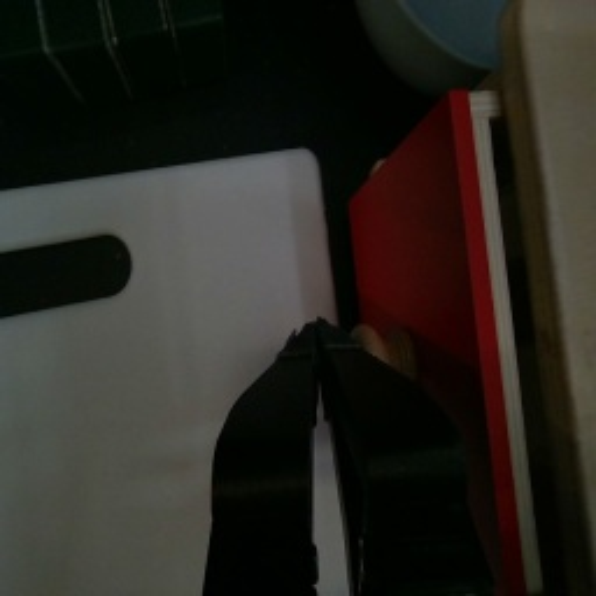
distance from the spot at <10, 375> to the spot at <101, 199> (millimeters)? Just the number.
72

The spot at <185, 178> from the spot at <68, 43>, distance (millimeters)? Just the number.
62

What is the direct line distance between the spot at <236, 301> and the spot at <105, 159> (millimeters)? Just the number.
84

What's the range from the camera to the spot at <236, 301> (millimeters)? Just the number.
184

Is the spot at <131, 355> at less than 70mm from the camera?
nope

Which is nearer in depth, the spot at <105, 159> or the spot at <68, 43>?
spot at <68, 43>

